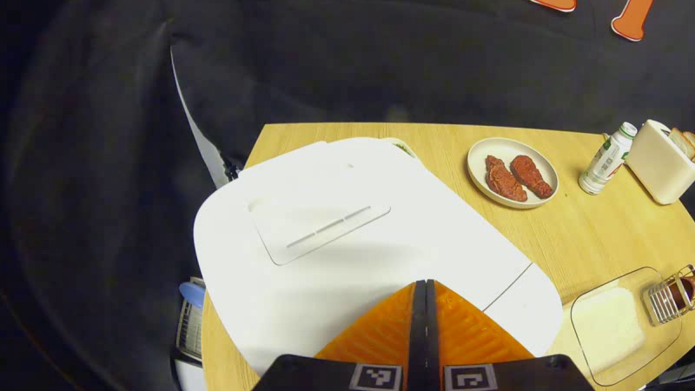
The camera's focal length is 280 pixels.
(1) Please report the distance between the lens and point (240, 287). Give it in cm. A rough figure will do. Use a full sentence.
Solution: From the viewpoint of this photo, point (240, 287) is 18 centimetres away.
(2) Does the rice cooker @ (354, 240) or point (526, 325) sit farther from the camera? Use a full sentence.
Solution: Comparing point (526, 325) and the rice cooker @ (354, 240), the more distant object is the rice cooker @ (354, 240).
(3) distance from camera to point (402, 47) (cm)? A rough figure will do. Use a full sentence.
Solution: The distance from the camera to point (402, 47) is 54 centimetres.
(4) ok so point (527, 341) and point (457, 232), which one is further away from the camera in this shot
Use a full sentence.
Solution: In this photo, of point (527, 341) and point (457, 232), the more distant one is point (457, 232).
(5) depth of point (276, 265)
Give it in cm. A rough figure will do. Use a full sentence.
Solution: Point (276, 265) has a depth from the camera of 20 centimetres.
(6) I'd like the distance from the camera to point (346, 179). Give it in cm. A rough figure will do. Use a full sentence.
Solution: Point (346, 179) has a depth from the camera of 25 centimetres.
